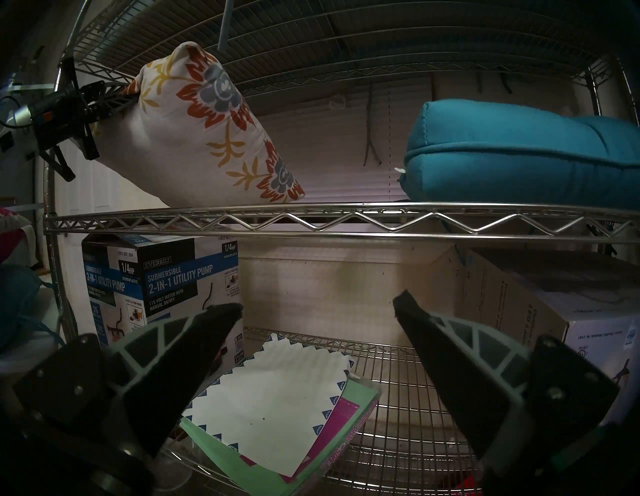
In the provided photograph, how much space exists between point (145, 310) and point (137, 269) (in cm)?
6.4

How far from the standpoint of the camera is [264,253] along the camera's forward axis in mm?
831

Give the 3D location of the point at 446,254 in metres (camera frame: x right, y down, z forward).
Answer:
(0.358, 0.034, 0.649)

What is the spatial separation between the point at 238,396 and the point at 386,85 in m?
0.875

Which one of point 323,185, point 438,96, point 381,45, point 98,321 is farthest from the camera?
point 323,185

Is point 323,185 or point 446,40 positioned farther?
point 323,185

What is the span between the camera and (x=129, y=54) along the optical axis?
41.6cm

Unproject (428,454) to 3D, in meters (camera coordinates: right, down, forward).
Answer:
(0.236, 0.448, 0.428)

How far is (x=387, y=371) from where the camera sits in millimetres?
644

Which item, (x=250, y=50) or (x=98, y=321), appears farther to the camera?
(x=250, y=50)

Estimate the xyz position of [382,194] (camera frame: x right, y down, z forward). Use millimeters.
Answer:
(201, -147, 740)

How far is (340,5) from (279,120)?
488 millimetres

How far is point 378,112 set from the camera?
0.707 m

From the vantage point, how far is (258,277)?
0.848 meters

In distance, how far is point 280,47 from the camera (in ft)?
1.585

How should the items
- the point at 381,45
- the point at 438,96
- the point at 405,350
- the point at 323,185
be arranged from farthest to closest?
the point at 323,185 > the point at 405,350 > the point at 438,96 > the point at 381,45

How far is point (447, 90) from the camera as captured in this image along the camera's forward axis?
598 mm

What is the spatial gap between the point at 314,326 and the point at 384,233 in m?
0.680

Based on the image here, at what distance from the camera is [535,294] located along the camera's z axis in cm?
25.3

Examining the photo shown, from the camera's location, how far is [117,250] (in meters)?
0.346

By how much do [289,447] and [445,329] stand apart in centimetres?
37.6

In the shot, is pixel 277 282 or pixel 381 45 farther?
pixel 277 282

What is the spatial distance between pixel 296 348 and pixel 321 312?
23.2 centimetres
